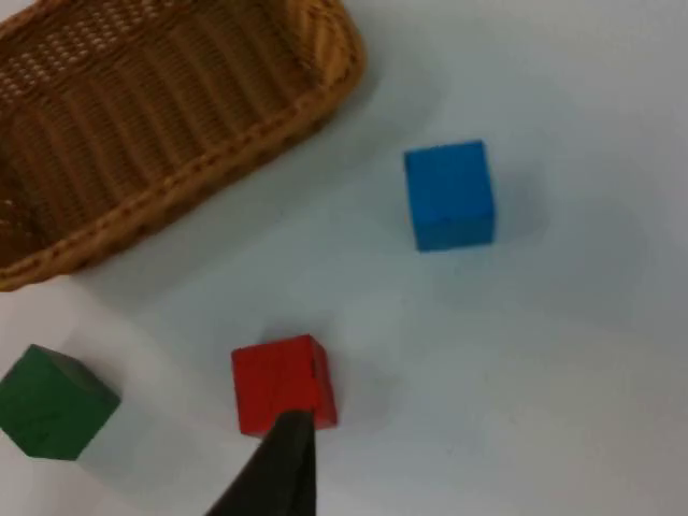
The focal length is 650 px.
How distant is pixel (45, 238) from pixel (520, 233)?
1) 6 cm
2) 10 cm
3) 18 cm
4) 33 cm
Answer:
4
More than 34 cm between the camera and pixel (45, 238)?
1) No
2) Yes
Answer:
2
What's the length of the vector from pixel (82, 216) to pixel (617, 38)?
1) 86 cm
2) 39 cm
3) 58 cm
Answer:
2
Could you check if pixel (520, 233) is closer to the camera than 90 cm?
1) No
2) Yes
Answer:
2
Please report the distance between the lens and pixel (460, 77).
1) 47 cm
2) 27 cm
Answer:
1
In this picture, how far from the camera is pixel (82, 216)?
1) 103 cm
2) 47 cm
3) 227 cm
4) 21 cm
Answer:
2
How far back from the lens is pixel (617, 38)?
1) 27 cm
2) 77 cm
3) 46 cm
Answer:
3
